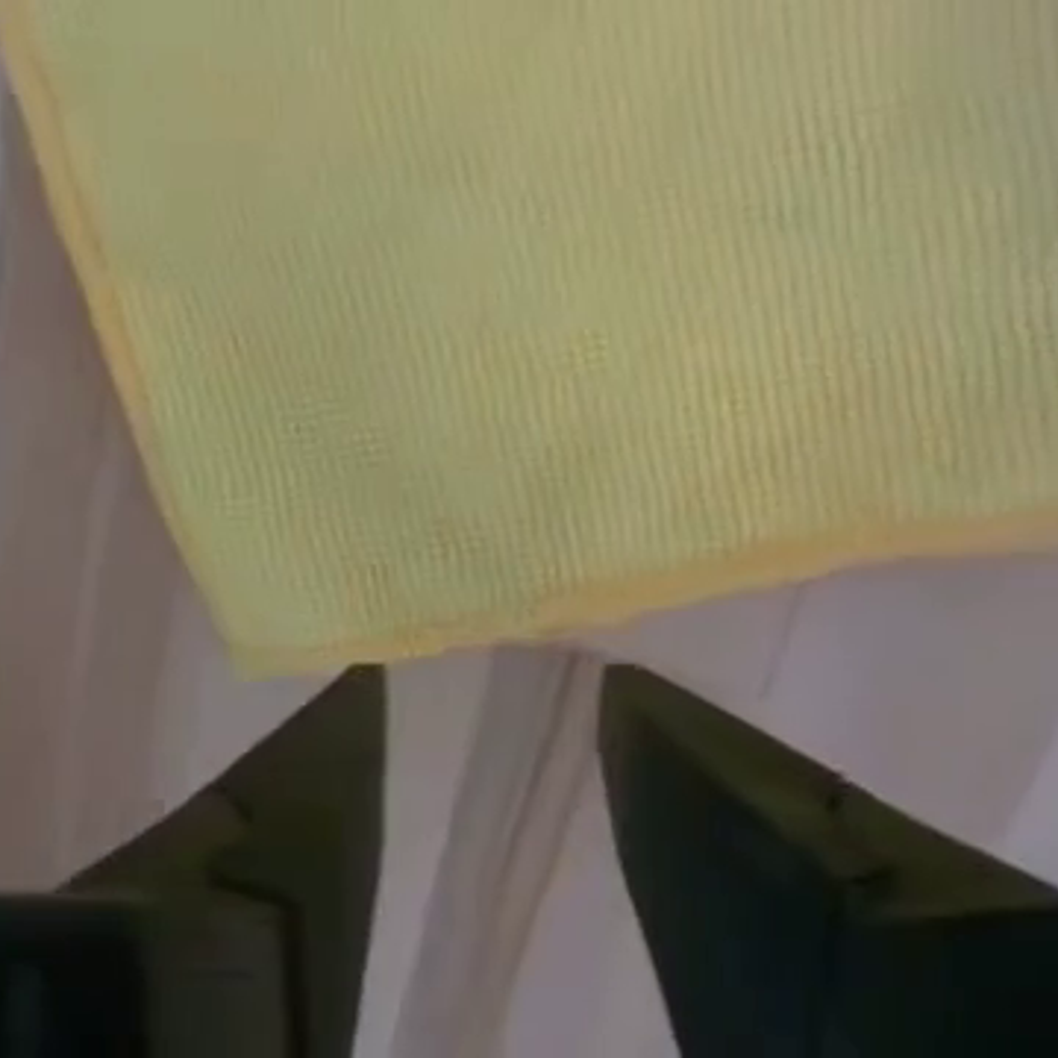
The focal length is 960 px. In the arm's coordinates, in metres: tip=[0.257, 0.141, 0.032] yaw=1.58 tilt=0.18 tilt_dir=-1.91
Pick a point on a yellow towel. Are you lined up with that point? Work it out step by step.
Yellow towel: at (639, 304)
Where the gripper would land: (516, 584)
Offset right in the image ≈ 0.015 m
Offset up in the image ≈ 0.042 m
Image right, in the arm's axes = (cos(yaw), sin(yaw)) = (cos(1.58), sin(1.58)) = (-0.009, 1.000)
Image up, in the arm's axes = (-sin(yaw), cos(yaw)) = (-1.000, -0.009)
Move = offset right × image right + offset up × image up = 0.015 × (-0.009, 1.000) + 0.042 × (-1.000, -0.009) = (-0.042, 0.015) m
New position = tip + move = (0.257, 0.141) + (-0.042, 0.015) = (0.215, 0.156) m
Length of the move = √((-0.042)² + 0.015²) = 0.045 m
Lined up (within 0.02 m)? 0.045 ≥ 0.02, so no
